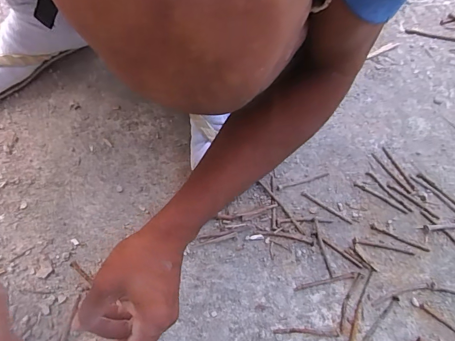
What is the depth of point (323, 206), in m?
0.466
